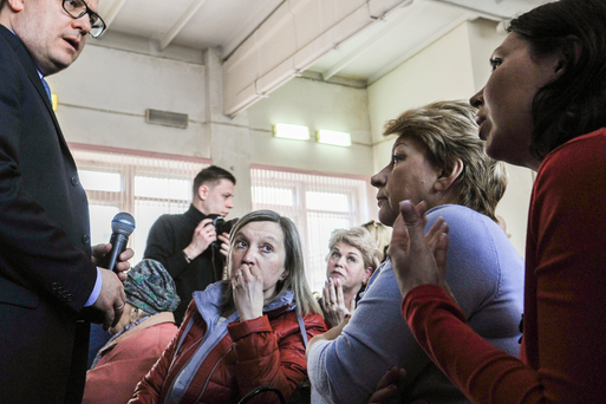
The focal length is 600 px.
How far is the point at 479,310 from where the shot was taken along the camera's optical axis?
3.36ft

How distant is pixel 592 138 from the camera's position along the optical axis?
2.30ft

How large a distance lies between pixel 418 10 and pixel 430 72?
0.86m

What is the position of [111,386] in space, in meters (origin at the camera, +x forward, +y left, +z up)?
(2.03, 0.67, -0.64)

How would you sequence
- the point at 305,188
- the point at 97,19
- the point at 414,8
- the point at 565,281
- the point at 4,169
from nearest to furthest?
the point at 565,281, the point at 4,169, the point at 97,19, the point at 414,8, the point at 305,188

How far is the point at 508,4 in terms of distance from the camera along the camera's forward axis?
633cm

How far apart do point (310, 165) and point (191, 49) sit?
206 centimetres

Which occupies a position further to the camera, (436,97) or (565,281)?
(436,97)

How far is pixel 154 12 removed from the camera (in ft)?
20.9

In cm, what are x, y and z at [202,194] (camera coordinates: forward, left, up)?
(390, 66, 5)

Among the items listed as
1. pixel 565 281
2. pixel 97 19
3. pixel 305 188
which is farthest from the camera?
pixel 305 188

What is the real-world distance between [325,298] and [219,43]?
18.1 feet

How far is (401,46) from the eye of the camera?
731 centimetres

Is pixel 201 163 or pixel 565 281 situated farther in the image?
pixel 201 163

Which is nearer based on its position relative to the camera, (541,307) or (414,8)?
(541,307)

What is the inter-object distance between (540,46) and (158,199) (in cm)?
612

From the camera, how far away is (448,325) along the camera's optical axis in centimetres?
78

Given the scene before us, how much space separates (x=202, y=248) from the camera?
139 inches

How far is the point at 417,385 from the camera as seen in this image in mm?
1017

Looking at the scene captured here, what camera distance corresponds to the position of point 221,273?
3482 millimetres

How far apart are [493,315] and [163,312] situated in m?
1.66

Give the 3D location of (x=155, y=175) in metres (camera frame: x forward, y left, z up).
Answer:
(6.75, 1.69, 0.30)

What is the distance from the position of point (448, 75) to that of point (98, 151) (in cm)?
392
